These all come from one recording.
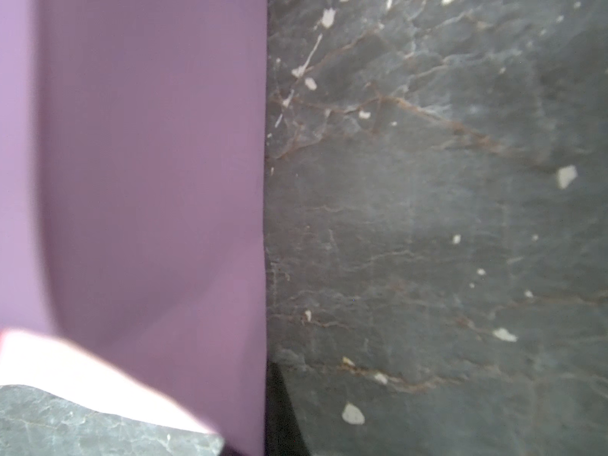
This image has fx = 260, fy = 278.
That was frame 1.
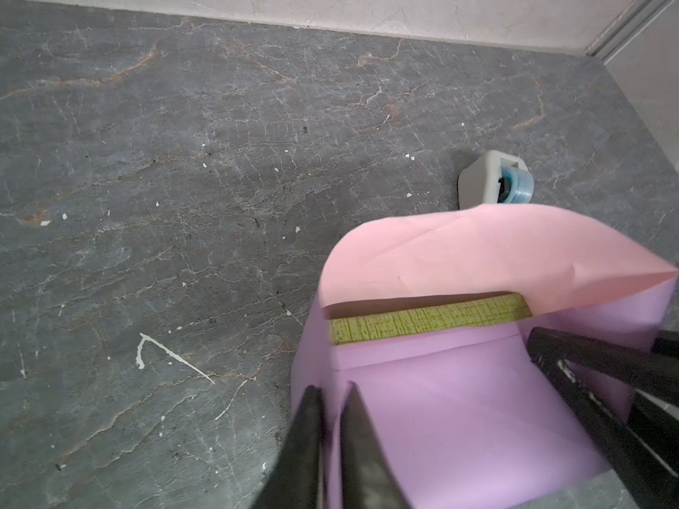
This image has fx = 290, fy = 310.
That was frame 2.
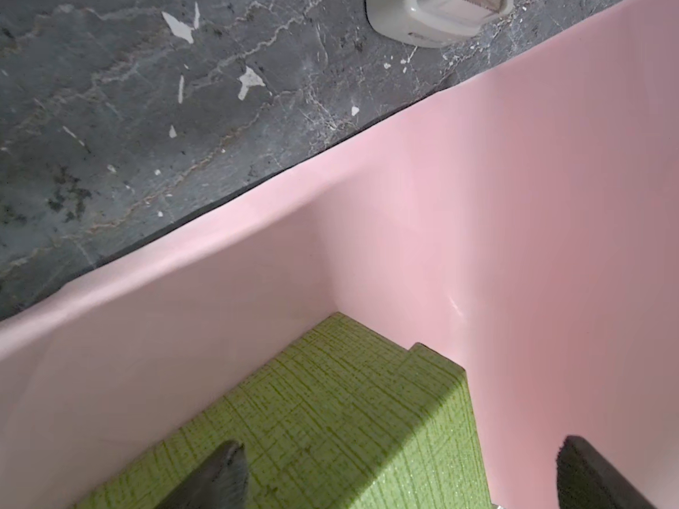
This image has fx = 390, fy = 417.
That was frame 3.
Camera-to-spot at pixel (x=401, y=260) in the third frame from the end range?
92 mm
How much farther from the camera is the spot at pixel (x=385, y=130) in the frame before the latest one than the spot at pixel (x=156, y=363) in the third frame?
209 mm
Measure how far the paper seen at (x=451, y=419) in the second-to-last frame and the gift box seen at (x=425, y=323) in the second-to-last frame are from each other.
38 mm
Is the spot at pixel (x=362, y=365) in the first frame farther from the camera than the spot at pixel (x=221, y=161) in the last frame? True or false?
false
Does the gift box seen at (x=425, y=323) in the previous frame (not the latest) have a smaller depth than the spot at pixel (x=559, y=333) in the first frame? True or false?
false
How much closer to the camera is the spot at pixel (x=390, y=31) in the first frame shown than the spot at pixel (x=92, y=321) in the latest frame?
46 mm
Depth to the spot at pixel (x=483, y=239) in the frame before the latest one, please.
131 mm
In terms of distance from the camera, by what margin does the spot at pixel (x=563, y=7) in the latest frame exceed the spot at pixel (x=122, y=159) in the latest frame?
114 mm
